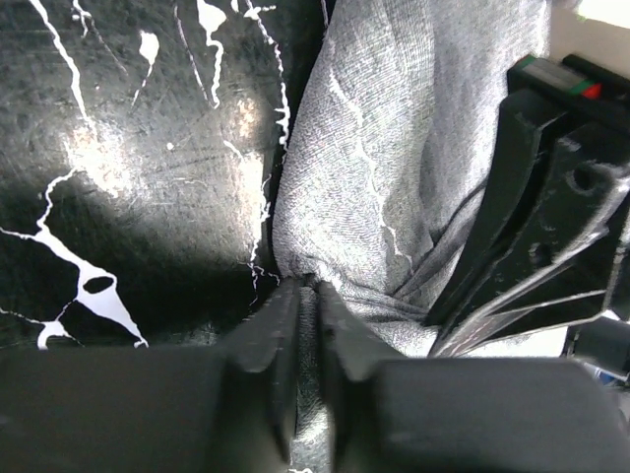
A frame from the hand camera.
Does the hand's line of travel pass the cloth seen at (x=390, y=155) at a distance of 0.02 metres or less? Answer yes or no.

No.

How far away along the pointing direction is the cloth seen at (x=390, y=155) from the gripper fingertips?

Approx. 0.048 metres.

